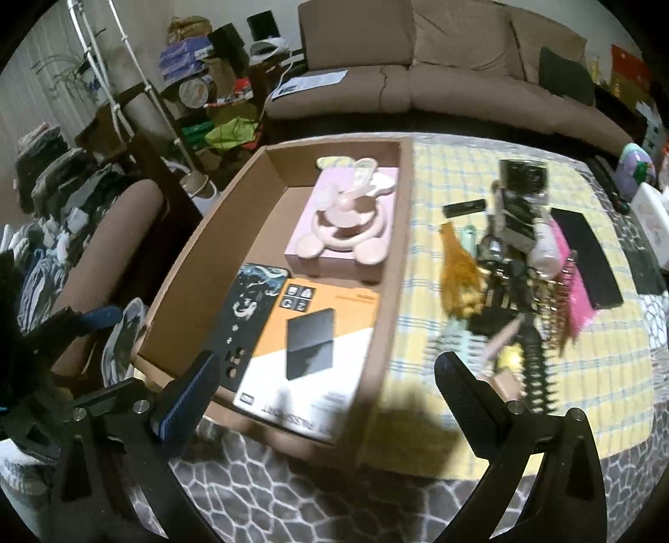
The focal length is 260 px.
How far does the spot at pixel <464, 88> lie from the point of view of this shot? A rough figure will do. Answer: around 67 centimetres
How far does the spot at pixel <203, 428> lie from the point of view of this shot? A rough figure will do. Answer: around 23 centimetres
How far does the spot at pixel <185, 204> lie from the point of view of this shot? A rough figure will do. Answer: around 85 centimetres
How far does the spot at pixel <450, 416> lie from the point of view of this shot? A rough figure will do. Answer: around 20 centimetres
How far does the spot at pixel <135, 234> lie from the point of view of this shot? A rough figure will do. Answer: around 64 centimetres
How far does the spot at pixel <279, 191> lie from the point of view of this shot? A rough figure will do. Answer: around 42 centimetres
